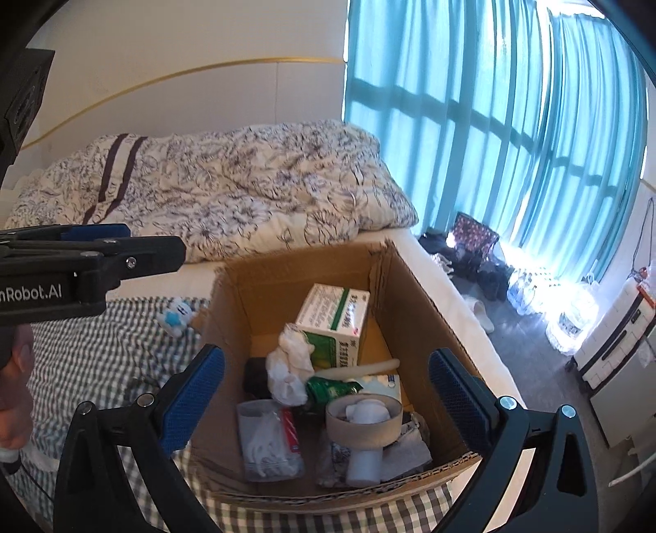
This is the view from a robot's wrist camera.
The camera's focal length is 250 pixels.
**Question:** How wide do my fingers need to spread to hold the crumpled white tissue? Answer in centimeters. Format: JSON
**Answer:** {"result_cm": 5.0}

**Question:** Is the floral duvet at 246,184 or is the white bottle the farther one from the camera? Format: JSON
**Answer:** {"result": "floral duvet"}

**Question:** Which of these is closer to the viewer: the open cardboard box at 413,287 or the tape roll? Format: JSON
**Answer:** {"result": "tape roll"}

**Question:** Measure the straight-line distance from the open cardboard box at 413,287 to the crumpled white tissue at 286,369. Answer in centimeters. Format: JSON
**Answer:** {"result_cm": 16.6}

